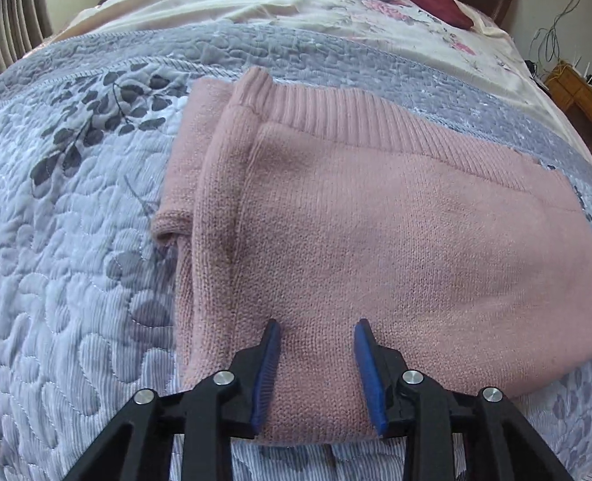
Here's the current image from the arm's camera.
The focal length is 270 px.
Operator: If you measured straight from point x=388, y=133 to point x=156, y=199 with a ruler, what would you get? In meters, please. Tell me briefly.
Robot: The real-world distance between point x=388, y=133 and point x=156, y=199 is approximately 0.174m.
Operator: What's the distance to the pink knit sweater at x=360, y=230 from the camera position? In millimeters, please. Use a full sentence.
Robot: In this image, the depth of the pink knit sweater at x=360, y=230 is roughly 145mm.
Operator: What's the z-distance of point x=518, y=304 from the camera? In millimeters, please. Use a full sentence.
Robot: From where the picture was taken, point x=518, y=304 is about 142mm away.
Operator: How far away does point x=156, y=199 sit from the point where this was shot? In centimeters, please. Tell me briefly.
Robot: The distance from the camera to point x=156, y=199 is 15.2cm.
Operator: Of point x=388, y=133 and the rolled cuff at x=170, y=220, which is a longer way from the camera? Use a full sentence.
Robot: Between point x=388, y=133 and the rolled cuff at x=170, y=220, the one lying at greater depth is point x=388, y=133.
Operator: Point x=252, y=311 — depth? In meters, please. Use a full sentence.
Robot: From where the picture was taken, point x=252, y=311 is about 0.114m away.
